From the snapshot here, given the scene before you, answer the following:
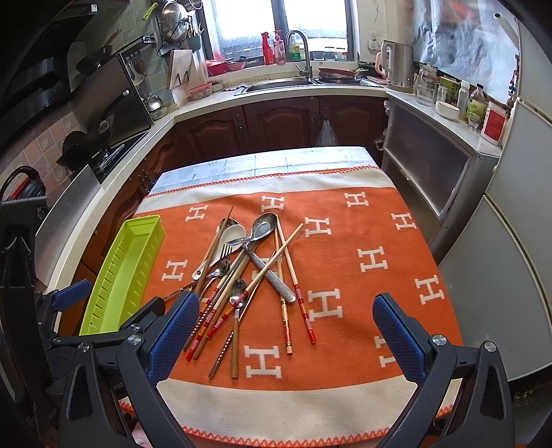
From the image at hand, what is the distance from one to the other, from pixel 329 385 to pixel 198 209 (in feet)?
1.396

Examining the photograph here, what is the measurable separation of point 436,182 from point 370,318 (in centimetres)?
67.0

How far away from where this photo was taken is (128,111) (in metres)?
0.648

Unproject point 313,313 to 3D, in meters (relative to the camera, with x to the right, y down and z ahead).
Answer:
(0.038, 0.105, 0.276)

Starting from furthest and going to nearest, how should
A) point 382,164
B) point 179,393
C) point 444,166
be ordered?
point 382,164 > point 444,166 > point 179,393

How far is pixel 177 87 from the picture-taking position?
2.892 feet

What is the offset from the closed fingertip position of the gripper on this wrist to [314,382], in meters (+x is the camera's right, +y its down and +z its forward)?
(0.035, 0.141, 0.085)

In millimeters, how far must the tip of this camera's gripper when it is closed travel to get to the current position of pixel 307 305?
169

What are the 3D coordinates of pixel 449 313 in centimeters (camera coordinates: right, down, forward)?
(25.1, 11.7, 23.8)

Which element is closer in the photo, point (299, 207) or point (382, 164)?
point (299, 207)

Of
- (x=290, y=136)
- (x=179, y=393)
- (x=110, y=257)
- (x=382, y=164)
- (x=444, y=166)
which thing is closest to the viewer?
(x=179, y=393)

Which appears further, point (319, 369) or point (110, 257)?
point (110, 257)

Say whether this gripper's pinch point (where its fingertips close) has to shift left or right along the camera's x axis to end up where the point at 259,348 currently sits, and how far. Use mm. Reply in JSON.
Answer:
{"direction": "left", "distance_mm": 35}

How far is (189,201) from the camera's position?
470mm

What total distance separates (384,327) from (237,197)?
0.405 m

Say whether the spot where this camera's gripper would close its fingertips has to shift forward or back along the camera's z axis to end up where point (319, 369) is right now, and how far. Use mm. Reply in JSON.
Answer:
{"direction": "forward", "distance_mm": 96}

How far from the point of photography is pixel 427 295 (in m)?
0.265

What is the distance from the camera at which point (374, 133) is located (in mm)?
971

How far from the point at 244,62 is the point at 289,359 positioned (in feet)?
5.268

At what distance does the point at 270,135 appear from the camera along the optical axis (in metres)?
0.964

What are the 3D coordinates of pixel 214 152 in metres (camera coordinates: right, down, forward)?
(-0.370, -0.438, 1.001)

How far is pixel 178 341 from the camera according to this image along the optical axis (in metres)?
0.084

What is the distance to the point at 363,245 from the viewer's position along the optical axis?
1.121ft

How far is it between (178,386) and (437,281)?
0.424m

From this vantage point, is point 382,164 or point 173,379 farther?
point 382,164

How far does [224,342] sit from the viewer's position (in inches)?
10.22

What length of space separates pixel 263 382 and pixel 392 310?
0.209 m
